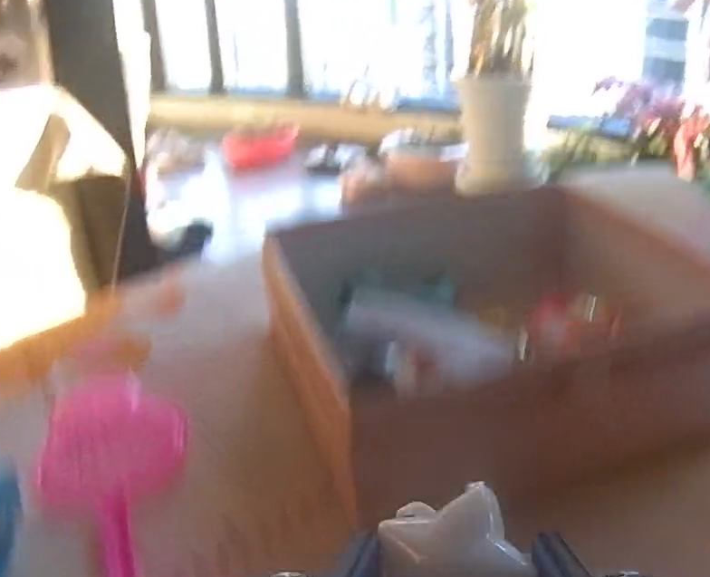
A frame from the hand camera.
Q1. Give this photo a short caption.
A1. Blurry gripper view of a sunlit tabletop

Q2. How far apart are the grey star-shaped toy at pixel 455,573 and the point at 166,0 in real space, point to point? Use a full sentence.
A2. Taking depth into account, the grey star-shaped toy at pixel 455,573 and the point at 166,0 are 413.8 cm apart.

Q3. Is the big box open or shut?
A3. The box is open at the top.

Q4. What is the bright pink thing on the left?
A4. It is a flat, rounded plastic item with a thin handle, perhaps a toy utensil.

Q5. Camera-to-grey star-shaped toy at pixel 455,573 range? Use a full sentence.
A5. The grey star-shaped toy at pixel 455,573 has a depth from the camera of 12.6 cm.

